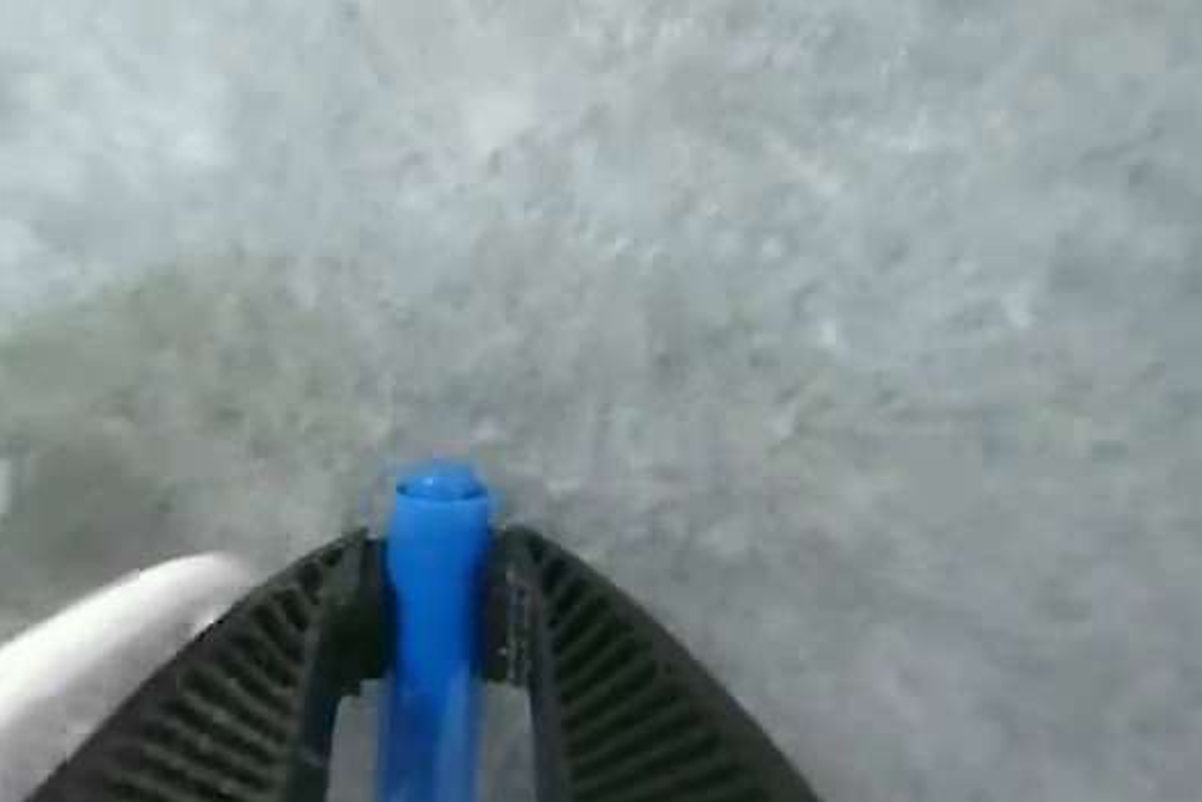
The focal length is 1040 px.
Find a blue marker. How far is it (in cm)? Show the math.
Position in the image: (438, 541)
Opposite edges: (380, 724), (476, 729)
Size in the image = sqrt((476 - 380)^2 + (729 - 724)^2) = 96 px
Actual size ≈ 1.1 cm
Distance = focal length * actual size / size in the image = 1040 * 1.1 / 96 = 11.9 cm
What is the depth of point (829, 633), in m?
0.126
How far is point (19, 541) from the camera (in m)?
0.136
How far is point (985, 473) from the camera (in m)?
0.119
